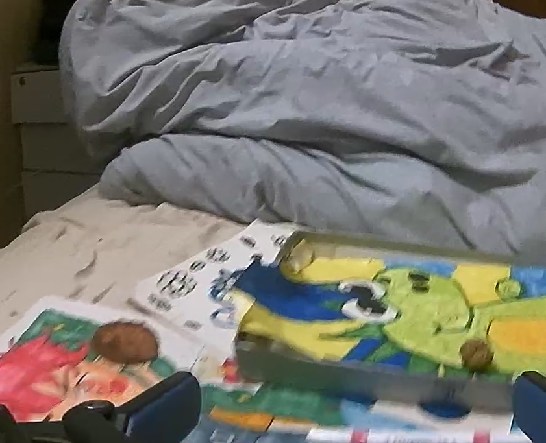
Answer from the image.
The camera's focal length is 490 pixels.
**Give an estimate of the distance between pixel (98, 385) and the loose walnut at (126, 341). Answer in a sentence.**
As the crow flies, pixel (98, 385) to the loose walnut at (126, 341) is 6.7 centimeters.

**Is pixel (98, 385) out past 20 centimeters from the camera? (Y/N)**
Y

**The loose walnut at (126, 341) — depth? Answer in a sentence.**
From the look of it, the loose walnut at (126, 341) is 42.3 centimeters from the camera.

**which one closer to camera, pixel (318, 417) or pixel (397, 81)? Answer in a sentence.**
In this photo, of pixel (318, 417) and pixel (397, 81), the one closer to the camera is pixel (318, 417).

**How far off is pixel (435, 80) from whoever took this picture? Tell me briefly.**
The depth of pixel (435, 80) is 63.7 centimeters.

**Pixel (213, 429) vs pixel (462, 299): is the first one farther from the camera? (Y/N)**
N

